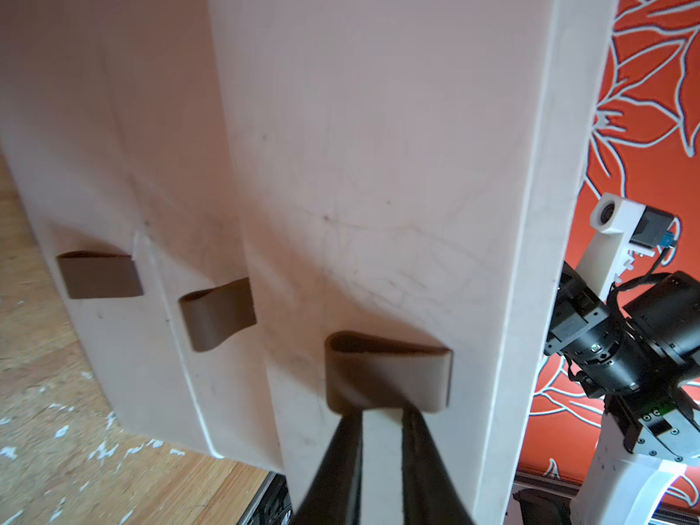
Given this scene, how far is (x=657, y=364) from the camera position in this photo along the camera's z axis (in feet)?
0.838

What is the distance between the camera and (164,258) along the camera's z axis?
141 mm

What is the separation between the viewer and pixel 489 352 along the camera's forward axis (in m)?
0.087

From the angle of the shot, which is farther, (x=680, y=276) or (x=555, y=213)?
(x=680, y=276)

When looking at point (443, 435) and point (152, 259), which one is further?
point (152, 259)

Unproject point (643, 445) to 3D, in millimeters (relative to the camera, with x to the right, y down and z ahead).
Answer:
(289, 169, 265)

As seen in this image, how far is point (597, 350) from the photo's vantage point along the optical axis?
0.851 feet

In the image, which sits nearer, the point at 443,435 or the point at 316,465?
the point at 316,465

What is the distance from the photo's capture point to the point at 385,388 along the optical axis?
86mm

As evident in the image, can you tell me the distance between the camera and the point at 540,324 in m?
0.084

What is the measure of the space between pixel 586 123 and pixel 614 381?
32.9 cm

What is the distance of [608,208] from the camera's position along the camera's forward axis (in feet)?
0.791

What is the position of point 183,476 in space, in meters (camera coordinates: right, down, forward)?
(-0.145, 0.177, 0.280)

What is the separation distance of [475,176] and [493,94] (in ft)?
0.050

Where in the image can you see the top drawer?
(363,182)

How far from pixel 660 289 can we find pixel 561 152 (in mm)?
316

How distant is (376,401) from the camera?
3.40 inches

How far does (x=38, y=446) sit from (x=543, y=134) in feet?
0.899
